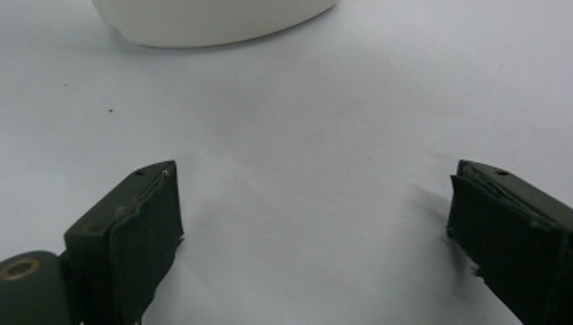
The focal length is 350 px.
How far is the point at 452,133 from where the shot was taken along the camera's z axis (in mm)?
118

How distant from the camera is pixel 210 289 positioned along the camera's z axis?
9.8 cm

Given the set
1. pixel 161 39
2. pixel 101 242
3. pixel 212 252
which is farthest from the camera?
pixel 161 39

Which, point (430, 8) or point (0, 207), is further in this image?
point (430, 8)

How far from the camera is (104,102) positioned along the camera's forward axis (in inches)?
4.98

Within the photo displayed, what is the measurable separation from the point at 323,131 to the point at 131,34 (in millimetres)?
82

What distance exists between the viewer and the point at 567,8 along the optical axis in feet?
0.465

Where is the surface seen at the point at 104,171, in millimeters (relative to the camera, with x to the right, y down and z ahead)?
(-61, 3, 115)

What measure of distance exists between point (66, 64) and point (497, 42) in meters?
0.170

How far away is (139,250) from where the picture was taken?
0.224 feet

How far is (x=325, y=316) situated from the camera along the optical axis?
0.095m

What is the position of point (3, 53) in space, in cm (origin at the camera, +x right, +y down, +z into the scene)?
(-11.4, -4.4, 13.8)

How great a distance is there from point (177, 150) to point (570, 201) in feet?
0.417

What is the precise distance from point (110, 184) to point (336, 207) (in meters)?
0.074

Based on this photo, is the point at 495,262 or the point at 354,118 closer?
the point at 495,262

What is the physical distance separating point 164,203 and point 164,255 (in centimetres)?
1.2

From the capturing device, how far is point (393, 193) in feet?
0.359

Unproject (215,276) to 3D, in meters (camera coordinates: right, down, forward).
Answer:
(-0.020, 0.033, 0.100)

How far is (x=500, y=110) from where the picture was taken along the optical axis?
0.399 feet

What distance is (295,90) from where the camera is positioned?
127 mm

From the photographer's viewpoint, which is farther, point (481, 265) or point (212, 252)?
point (212, 252)

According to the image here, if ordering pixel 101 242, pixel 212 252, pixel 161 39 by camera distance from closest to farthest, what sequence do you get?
pixel 101 242
pixel 212 252
pixel 161 39

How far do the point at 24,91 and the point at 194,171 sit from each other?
3.03 inches
